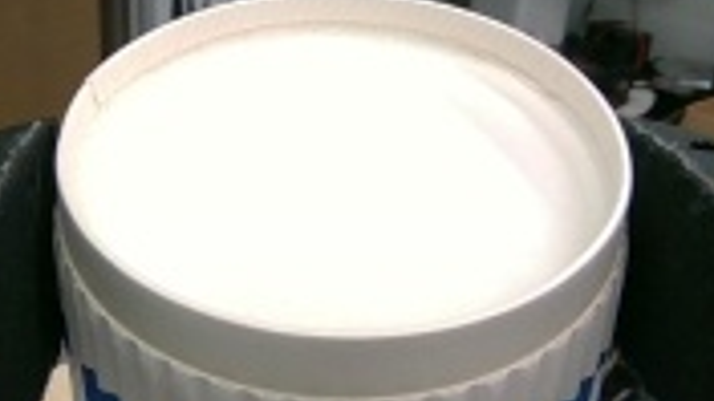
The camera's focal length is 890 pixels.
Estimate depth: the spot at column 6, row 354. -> 82 mm
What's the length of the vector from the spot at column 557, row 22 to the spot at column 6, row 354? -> 3200 mm
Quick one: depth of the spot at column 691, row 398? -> 93 mm
